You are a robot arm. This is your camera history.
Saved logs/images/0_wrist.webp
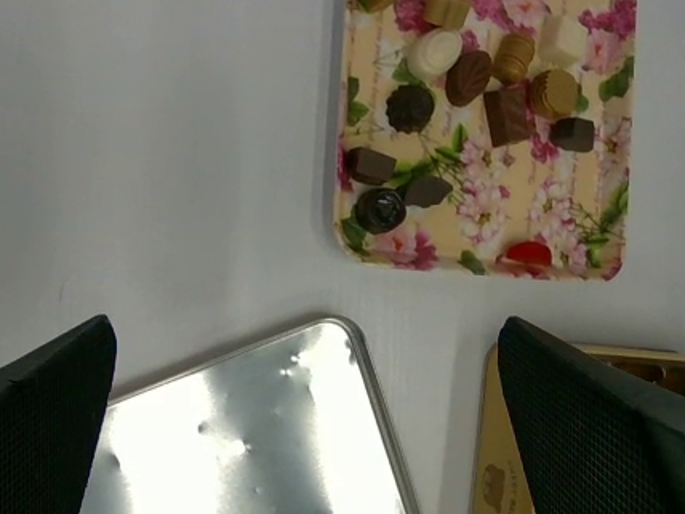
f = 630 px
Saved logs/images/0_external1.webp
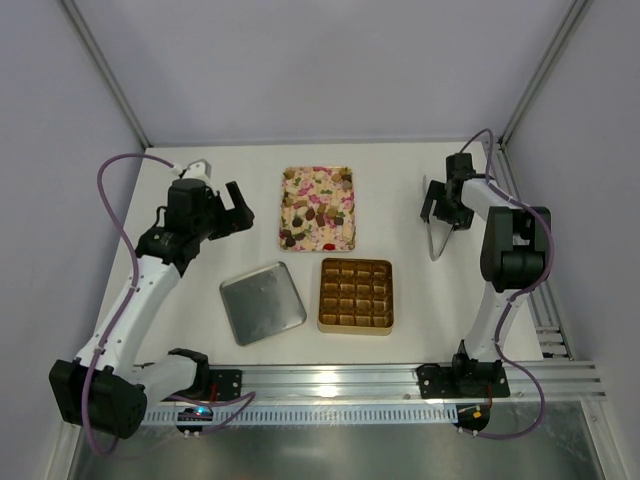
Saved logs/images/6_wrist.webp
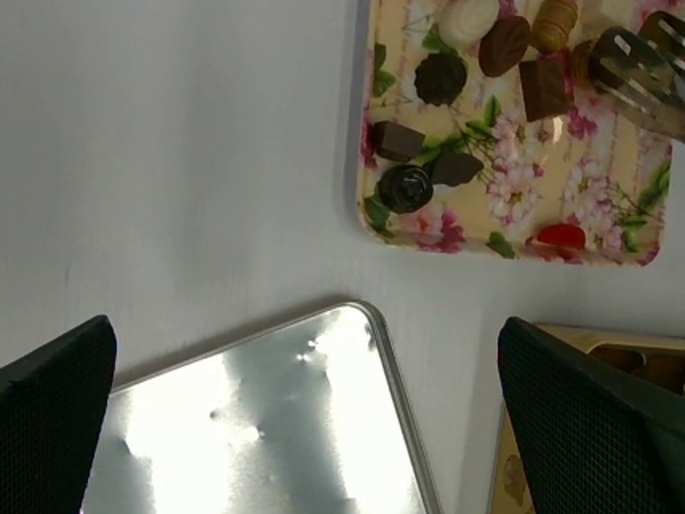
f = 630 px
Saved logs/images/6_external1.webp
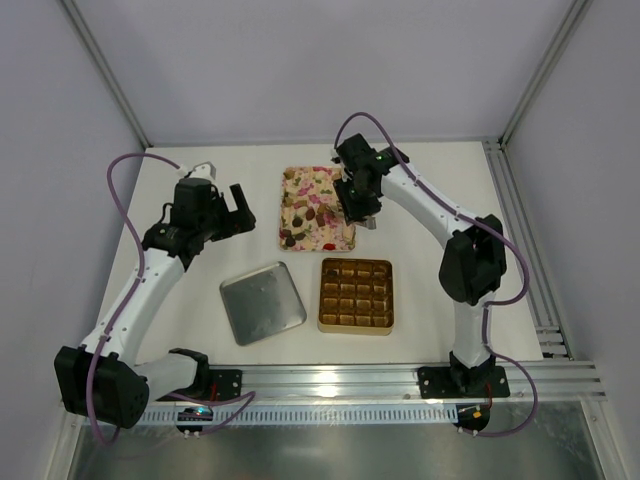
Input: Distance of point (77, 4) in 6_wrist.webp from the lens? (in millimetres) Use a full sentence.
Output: The range from the camera to point (77, 4) in 6_wrist.webp is 292 millimeters.
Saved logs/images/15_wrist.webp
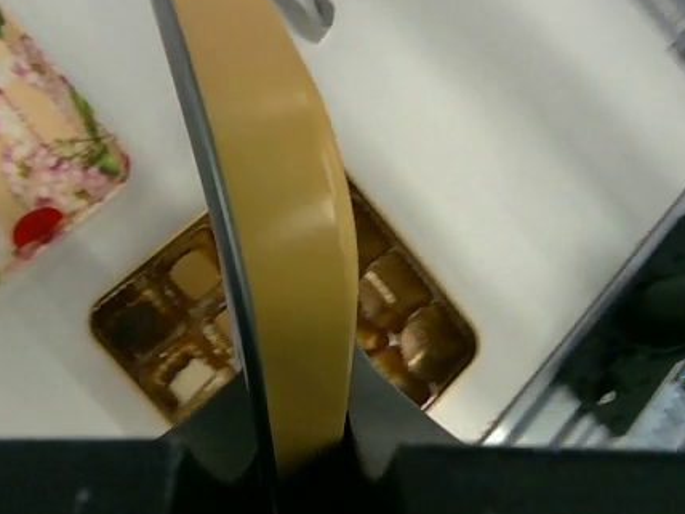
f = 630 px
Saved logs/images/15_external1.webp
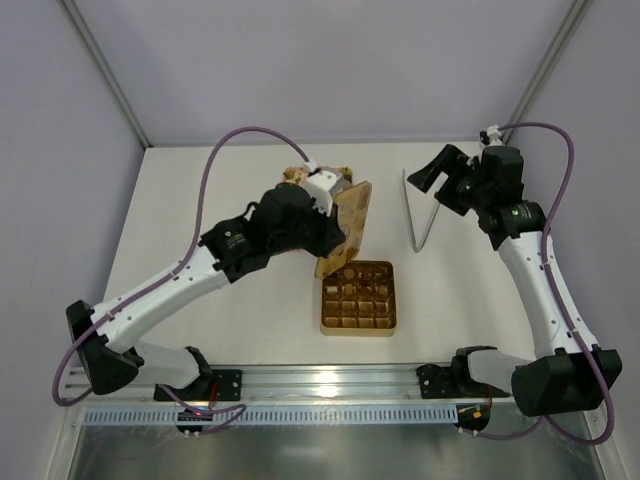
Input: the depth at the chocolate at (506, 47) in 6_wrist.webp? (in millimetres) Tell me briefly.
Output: The chocolate at (506, 47) in 6_wrist.webp sits 359 millimeters from the camera.
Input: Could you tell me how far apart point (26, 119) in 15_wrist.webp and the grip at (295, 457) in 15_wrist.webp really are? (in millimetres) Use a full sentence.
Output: Taking depth into account, point (26, 119) in 15_wrist.webp and the grip at (295, 457) in 15_wrist.webp are 383 millimeters apart.
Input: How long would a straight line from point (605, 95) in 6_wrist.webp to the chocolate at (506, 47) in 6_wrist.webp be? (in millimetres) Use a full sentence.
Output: From point (605, 95) in 6_wrist.webp to the chocolate at (506, 47) in 6_wrist.webp it is 80 millimeters.
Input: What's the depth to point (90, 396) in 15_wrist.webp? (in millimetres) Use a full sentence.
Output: The distance between the camera and point (90, 396) in 15_wrist.webp comes out to 378 millimeters.
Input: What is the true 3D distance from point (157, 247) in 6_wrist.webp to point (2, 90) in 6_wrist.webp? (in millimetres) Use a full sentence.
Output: The straight-line distance between point (157, 247) in 6_wrist.webp and point (2, 90) in 6_wrist.webp is 101 millimeters.
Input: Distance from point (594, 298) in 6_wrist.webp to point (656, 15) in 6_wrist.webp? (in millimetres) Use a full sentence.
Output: Measured point to point, point (656, 15) in 6_wrist.webp and point (594, 298) in 6_wrist.webp are 171 millimeters apart.
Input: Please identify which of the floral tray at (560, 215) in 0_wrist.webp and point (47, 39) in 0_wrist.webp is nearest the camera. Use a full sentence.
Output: Depth-wise, of the floral tray at (560, 215) in 0_wrist.webp and point (47, 39) in 0_wrist.webp, the nearer is point (47, 39) in 0_wrist.webp.
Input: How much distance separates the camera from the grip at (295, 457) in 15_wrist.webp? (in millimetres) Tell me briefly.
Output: The depth of the grip at (295, 457) in 15_wrist.webp is 79 millimeters.
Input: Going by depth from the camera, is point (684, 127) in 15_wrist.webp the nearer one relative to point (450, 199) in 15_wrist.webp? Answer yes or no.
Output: No
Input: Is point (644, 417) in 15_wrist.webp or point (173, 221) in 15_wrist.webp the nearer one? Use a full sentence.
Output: Of point (173, 221) in 15_wrist.webp and point (644, 417) in 15_wrist.webp, the one nearer the lens is point (173, 221) in 15_wrist.webp.
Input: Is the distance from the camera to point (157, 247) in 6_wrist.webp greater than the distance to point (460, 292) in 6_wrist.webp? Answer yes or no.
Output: No
